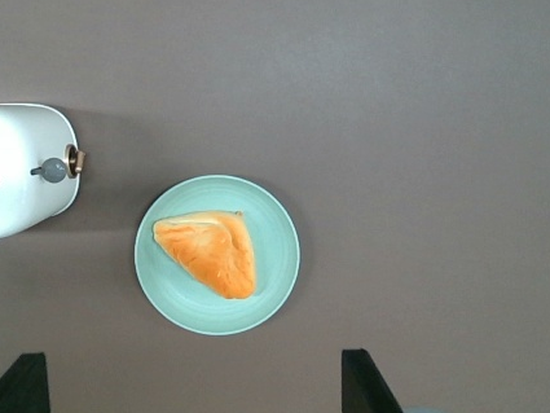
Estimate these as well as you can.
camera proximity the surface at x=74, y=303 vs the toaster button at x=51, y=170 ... the toaster button at x=51, y=170
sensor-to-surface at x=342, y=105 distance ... 60 cm
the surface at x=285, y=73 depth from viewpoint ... 59 cm
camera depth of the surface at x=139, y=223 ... 61 cm
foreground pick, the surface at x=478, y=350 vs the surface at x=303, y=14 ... the surface at x=303, y=14
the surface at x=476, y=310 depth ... 66 cm
